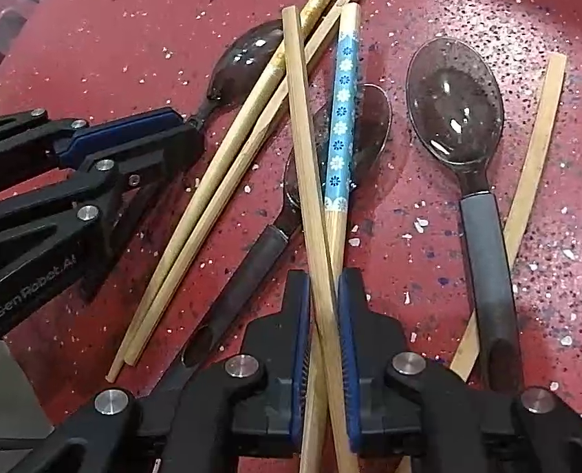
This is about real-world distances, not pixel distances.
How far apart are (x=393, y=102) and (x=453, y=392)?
110 mm

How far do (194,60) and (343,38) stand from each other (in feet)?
0.30

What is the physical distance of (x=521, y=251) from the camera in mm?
116

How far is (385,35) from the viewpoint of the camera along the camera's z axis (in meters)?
0.15

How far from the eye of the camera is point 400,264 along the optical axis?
0.13 meters

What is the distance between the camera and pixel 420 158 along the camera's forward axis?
5.43 inches

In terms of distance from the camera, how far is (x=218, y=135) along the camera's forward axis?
0.18m

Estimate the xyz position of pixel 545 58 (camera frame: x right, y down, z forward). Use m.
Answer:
(0.092, -0.062, 0.123)

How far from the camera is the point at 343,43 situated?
0.482 ft

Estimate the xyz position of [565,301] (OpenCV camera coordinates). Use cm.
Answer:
(8.1, 2.2, 10.7)

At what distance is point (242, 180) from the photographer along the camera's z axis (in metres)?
0.17

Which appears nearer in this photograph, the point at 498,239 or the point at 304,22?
the point at 498,239

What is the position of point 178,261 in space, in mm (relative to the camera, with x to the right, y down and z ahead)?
(-45, 11, 167)

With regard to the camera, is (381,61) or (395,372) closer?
(395,372)

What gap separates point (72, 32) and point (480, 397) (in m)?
0.37

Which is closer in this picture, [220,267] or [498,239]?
[498,239]

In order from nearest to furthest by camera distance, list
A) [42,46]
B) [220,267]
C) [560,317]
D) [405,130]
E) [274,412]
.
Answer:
[274,412] → [560,317] → [405,130] → [220,267] → [42,46]

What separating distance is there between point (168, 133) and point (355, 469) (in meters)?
0.14

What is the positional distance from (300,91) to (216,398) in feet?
0.36

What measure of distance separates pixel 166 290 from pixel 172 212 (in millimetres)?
35

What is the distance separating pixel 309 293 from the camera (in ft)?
0.36

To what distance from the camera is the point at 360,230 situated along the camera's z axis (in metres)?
0.14

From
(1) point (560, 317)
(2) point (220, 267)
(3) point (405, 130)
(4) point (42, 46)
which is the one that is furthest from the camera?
(4) point (42, 46)
